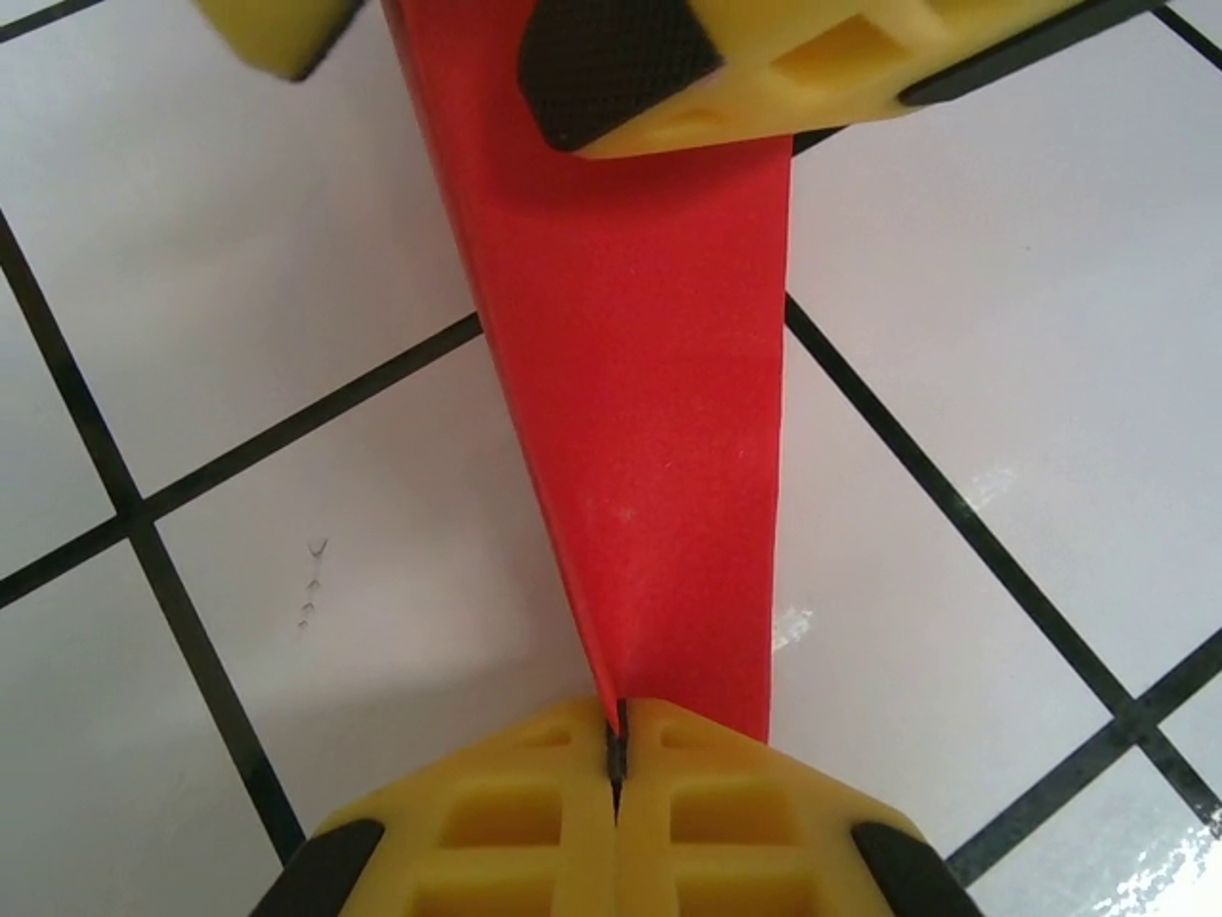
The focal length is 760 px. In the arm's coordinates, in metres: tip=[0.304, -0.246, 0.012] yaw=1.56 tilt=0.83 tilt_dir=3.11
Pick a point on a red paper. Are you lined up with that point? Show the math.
Red paper: pixel (631, 276)
Where the gripper would land if lowered straight down: (617, 738)
Error right in the picture ≈ 0.001 m
Error up in the picture ≈ 0.065 m
Picture right, in the arm's axes = (cos(yaw), sin(yaw)) = (cos(1.56), sin(1.56)) = (0.011, 1.000)
Picture up, in the arm's axes = (-sin(yaw), cos(yaw)) = (-1.000, 0.011)
Move = error right × picture right + error up × picture up = 0.001 × (0.011, 1.000) + 0.065 × (-1.000, 0.011) = (-0.065, 0.002) m
Goal = tip + move = (0.304, -0.246) + (-0.065, 0.002) = (0.239, -0.244) m
Length of the move = √((-0.065)² + 0.002²) = 0.065 m
Lined up (within 0.02 m)? 0.065 ≥ 0.02, so no
